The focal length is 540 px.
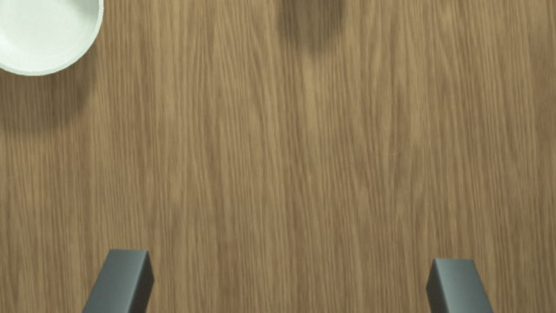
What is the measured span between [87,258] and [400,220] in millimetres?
234

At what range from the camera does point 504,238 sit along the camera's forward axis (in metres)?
0.398

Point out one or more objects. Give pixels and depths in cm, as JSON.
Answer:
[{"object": "bowl", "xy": [46, 33], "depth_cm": 39.6}]

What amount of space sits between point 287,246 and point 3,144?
8.83 inches

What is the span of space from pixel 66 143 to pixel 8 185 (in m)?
0.053

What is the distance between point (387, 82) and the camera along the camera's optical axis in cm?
40.0

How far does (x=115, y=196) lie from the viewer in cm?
39.9

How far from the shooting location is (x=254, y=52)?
400 mm

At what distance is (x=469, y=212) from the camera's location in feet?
1.307

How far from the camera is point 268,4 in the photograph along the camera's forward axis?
400 millimetres

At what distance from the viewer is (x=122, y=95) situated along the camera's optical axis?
1.311 ft

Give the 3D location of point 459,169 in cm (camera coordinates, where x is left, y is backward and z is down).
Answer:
(-13.5, -39.9, 0.9)

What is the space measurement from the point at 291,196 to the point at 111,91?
0.507 ft

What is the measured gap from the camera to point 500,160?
399 millimetres

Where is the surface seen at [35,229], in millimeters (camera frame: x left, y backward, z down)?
(180, -398, 54)
